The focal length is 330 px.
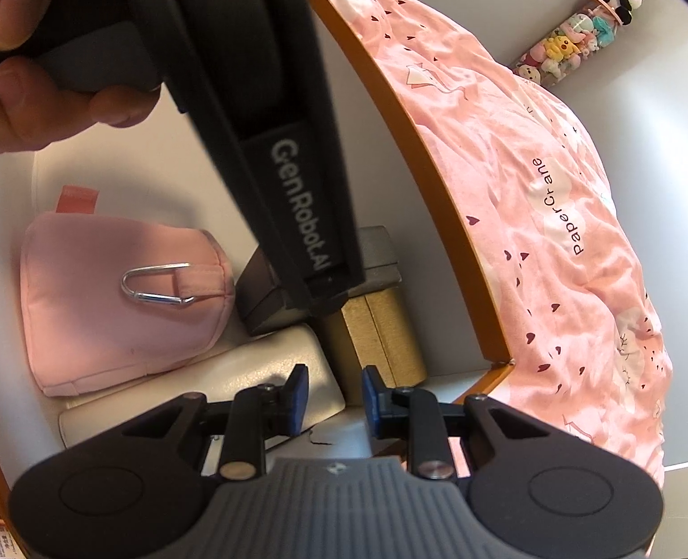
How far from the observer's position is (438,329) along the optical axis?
0.183 meters

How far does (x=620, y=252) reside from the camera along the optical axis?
46.0 centimetres

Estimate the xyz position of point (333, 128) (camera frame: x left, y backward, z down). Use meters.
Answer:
(0.001, -0.045, -0.022)

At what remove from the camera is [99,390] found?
0.134 meters

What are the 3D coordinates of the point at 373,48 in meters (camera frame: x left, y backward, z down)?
(-0.042, -0.383, -0.320)

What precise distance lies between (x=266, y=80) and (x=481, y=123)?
506 millimetres

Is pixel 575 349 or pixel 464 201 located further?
pixel 575 349

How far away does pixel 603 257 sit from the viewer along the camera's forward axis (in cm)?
45.1

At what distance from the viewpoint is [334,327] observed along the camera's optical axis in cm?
18.3

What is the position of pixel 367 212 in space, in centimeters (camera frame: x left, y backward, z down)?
(-1.5, -20.8, -4.2)

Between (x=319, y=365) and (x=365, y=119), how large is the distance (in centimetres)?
14.9

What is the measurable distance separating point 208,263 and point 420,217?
11.5cm

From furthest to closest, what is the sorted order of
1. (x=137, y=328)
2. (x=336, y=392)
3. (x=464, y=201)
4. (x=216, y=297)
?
(x=464, y=201), (x=336, y=392), (x=216, y=297), (x=137, y=328)

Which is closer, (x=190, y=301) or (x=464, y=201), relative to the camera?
(x=190, y=301)

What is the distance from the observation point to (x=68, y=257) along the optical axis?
0.124 metres

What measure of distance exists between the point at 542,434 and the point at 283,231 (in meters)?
0.073

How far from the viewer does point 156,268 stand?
152 mm

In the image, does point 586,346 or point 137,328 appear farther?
point 586,346

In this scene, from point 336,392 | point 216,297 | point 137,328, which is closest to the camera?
point 137,328

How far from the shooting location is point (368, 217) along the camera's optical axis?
8.18 inches

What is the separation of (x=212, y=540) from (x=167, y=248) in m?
0.153

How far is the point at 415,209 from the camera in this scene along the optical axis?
6.97 inches

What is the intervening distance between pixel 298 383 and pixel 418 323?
103 mm
